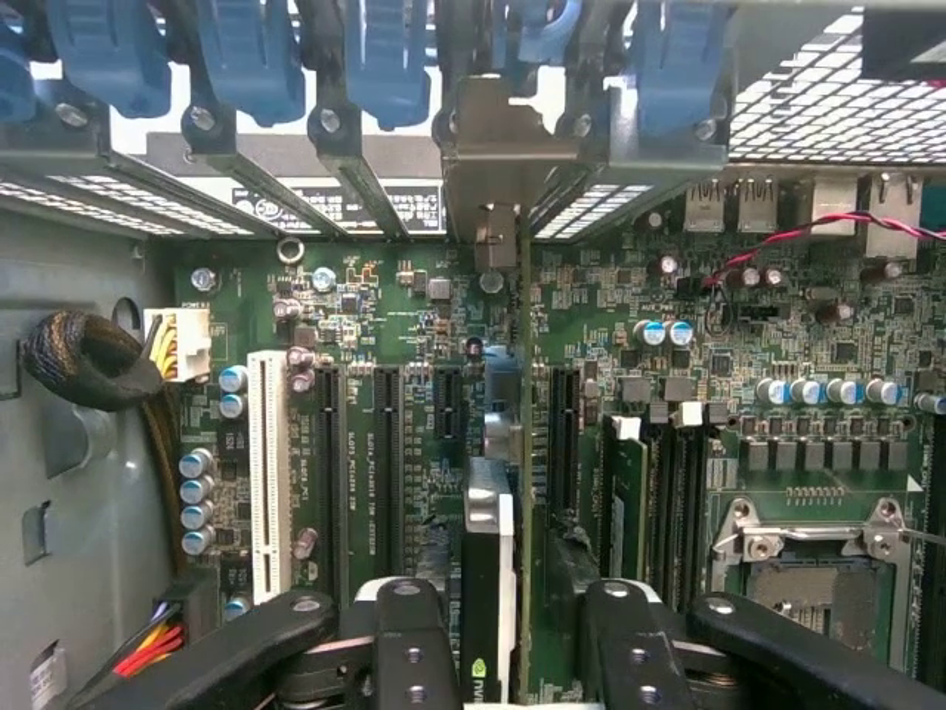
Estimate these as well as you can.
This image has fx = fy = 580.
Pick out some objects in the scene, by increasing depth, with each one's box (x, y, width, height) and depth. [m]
1. blue plastic latch: [197, 0, 109, 127]; 0.078 m
2. blue plastic latch: [631, 1, 99, 135]; 0.079 m
3. blue plastic latch: [47, 0, 124, 118]; 0.080 m
4. blue plastic latch: [346, 0, 84, 130]; 0.082 m
5. blue plastic latch: [514, 0, 68, 65]; 0.084 m
6. black braided cable: [24, 311, 140, 100]; 0.143 m
7. white power connector: [143, 308, 68, 75]; 0.186 m
8. white PCI slot: [247, 351, 44, 254]; 0.195 m
9. blue cylindrical capacitor: [179, 476, 35, 28]; 0.200 m
10. blue cylindrical capacitor: [182, 527, 32, 29]; 0.201 m
11. black PCIe slot: [433, 365, 31, 76]; 0.202 m
12. green motherboard: [176, 226, 770, 477]; 0.204 m
13. black PCIe slot: [547, 367, 34, 146]; 0.204 m
14. black PCIe slot: [374, 367, 30, 210]; 0.204 m
15. black PCIe slot: [312, 367, 37, 237]; 0.208 m

